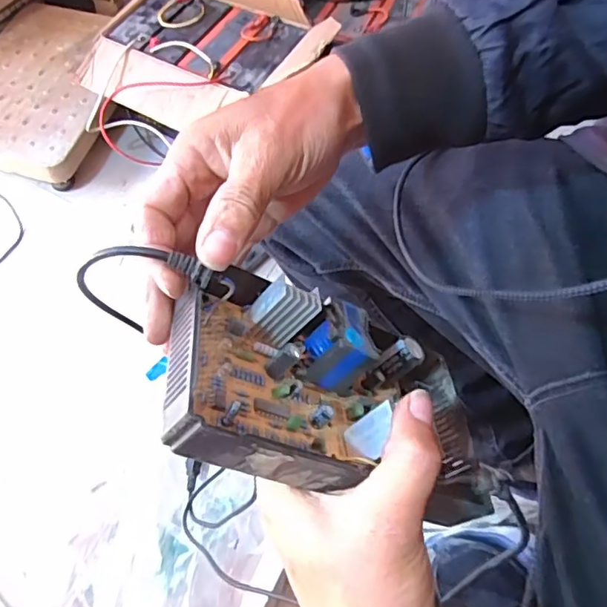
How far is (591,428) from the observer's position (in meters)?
0.371

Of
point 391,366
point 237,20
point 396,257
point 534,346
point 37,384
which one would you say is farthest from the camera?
point 237,20

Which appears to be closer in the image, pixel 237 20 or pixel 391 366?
pixel 391 366

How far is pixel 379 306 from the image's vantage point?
56.2 centimetres

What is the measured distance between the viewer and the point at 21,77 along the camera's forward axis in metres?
0.941

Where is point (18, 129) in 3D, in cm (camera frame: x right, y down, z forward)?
(-51.6, -31.6, 89.4)

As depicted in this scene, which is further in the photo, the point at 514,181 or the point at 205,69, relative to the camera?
the point at 205,69

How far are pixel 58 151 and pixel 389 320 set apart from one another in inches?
25.81

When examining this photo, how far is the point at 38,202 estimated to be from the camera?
0.931m

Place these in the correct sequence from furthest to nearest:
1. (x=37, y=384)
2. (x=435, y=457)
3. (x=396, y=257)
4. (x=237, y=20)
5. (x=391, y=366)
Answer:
(x=237, y=20)
(x=37, y=384)
(x=396, y=257)
(x=391, y=366)
(x=435, y=457)

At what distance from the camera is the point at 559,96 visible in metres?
0.313

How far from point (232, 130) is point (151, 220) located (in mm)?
62

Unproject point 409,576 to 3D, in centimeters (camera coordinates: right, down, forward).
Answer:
(4.3, 11.2, 24.7)

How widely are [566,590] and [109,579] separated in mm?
566

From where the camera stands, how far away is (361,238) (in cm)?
49.1

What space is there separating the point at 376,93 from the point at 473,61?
0.056 meters

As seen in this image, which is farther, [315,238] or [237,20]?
[237,20]

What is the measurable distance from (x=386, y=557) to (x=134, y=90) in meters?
0.788

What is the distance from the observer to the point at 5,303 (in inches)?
33.87

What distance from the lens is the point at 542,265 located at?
421mm

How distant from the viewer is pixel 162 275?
0.845ft

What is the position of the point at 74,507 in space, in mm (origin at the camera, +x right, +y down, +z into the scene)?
(-316, 276, 741)

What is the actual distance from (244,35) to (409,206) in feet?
1.808
